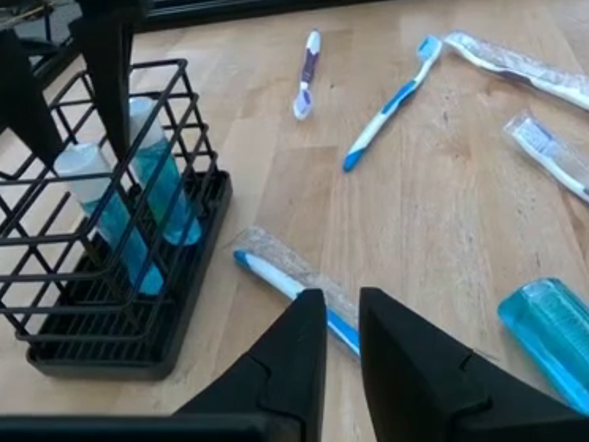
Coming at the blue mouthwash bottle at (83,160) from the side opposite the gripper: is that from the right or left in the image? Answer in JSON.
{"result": "left"}
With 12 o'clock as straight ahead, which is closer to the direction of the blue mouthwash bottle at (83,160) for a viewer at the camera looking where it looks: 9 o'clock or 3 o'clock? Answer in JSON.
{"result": "9 o'clock"}
